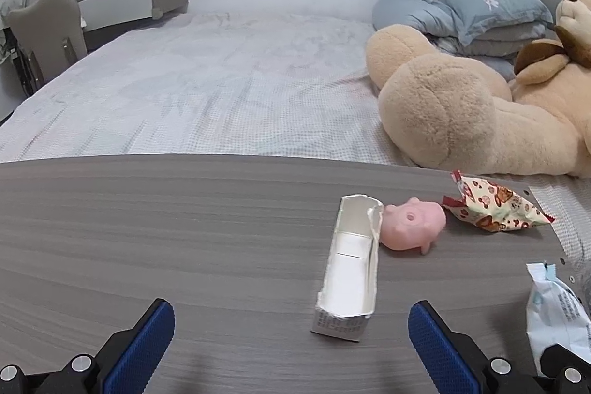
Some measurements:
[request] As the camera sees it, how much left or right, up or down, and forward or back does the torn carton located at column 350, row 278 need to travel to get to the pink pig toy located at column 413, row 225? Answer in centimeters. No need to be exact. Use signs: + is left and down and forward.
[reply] (-5, -3, 4)
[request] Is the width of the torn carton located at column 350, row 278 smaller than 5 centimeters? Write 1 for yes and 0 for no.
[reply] 1
